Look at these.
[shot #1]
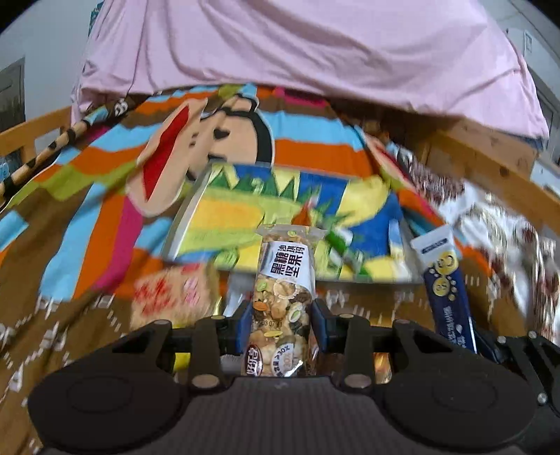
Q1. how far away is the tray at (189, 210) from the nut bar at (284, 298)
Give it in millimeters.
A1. 303

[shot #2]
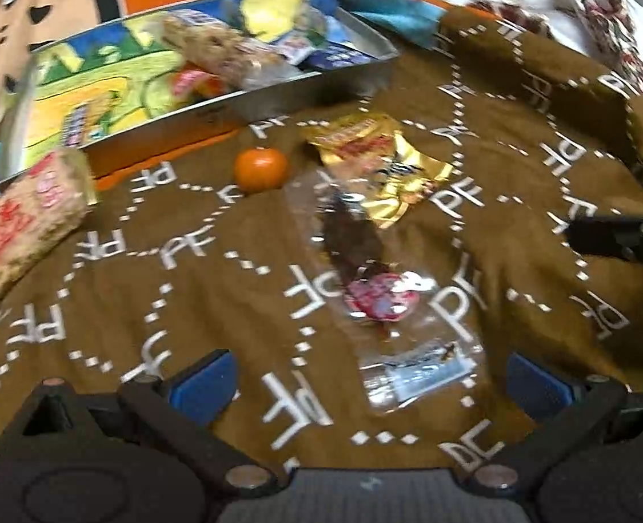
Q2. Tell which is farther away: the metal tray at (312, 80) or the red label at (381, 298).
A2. metal tray

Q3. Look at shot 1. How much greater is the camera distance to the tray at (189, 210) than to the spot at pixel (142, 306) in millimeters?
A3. 151

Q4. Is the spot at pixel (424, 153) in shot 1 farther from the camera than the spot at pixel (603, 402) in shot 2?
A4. yes

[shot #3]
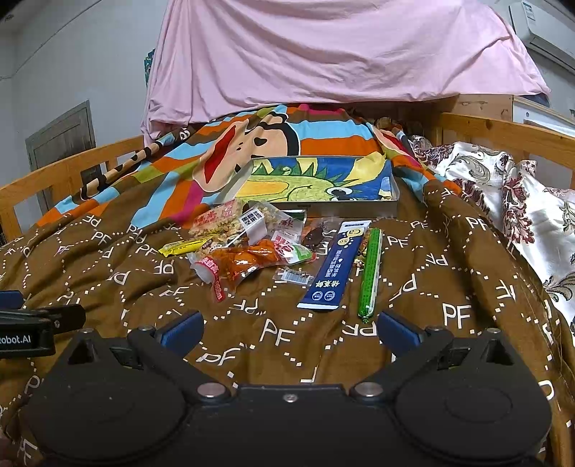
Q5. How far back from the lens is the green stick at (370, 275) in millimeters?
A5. 284

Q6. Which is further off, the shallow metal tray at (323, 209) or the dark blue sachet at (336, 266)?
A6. shallow metal tray

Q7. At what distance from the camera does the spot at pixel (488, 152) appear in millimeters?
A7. 429

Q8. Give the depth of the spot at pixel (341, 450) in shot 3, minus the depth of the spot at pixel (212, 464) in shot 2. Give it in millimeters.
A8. -28

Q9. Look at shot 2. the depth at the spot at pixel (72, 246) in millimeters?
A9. 221

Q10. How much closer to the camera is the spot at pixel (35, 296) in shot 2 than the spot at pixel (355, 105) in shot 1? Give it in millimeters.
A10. 458

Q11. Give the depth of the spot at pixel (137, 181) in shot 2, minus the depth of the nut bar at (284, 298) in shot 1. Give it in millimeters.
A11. 135

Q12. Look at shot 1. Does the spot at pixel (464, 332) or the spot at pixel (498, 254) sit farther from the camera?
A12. spot at pixel (498, 254)

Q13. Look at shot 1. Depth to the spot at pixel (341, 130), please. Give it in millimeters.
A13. 566

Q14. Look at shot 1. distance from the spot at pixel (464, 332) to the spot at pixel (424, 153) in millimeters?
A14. 699

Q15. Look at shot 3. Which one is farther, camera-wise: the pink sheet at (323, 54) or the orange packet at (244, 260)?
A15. pink sheet

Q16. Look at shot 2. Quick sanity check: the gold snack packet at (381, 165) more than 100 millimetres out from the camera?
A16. yes

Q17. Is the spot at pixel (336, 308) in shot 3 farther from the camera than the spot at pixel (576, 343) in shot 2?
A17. yes

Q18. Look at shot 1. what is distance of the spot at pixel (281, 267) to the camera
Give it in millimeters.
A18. 154

